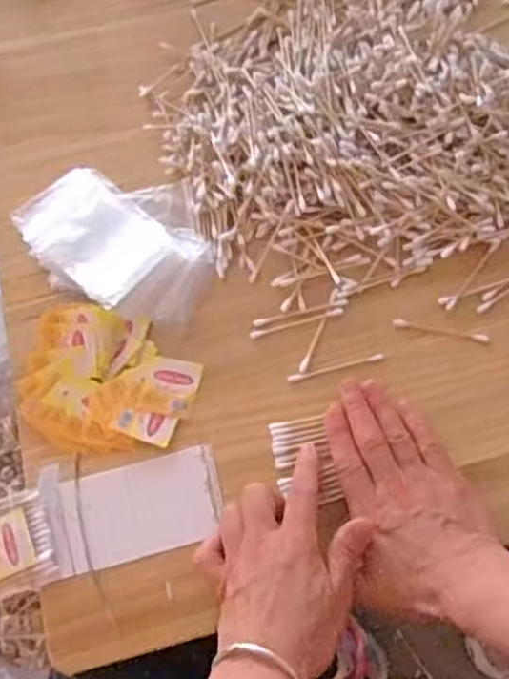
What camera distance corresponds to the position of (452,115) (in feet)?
1.687

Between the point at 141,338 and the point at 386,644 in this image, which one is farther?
the point at 386,644

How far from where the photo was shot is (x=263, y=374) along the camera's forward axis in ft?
1.672

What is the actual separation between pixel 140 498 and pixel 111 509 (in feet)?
0.067

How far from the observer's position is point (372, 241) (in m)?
0.520

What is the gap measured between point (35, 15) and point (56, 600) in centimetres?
47.0

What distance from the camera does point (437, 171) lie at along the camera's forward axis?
0.520 m

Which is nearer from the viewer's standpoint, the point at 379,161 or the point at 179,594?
the point at 179,594

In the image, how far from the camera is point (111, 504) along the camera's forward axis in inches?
19.48

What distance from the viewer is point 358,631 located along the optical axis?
0.797 m

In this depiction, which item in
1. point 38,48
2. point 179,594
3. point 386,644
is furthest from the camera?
point 386,644

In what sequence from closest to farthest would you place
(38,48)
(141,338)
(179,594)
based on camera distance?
(179,594), (141,338), (38,48)

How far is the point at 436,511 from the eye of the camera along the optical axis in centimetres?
44.4

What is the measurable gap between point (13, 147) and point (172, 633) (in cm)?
38.3

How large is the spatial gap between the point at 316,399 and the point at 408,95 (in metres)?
0.234

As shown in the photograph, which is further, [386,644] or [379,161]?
[386,644]

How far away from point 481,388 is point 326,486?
0.411ft

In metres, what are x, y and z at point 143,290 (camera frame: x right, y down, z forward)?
(-0.077, -0.035, 0.526)

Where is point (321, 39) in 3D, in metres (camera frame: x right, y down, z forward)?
(0.054, -0.236, 0.572)

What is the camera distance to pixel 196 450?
49.7 centimetres

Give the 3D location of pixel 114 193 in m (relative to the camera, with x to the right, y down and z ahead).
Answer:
(-0.101, -0.107, 0.549)

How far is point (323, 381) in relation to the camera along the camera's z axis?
501 mm

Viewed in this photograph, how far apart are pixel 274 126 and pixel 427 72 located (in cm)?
11.9
